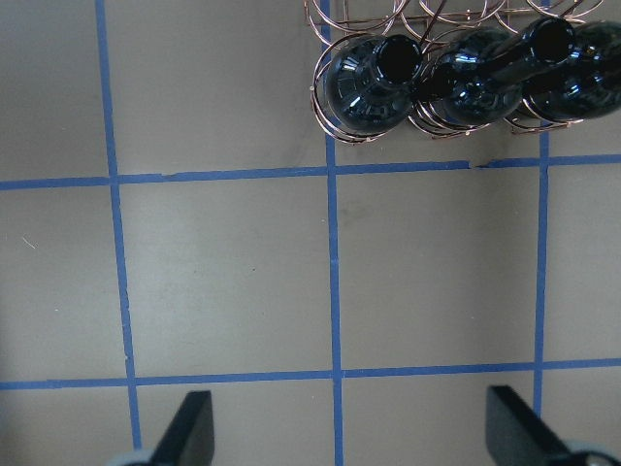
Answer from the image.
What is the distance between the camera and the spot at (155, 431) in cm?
54.4

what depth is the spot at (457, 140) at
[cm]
49.9

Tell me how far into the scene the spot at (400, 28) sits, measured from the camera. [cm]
48.3

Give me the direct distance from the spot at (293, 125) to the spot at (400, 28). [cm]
15.5

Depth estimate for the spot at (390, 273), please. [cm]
51.9

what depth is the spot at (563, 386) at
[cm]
53.7

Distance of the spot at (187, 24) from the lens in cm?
48.2

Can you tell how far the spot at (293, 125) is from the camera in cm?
49.6

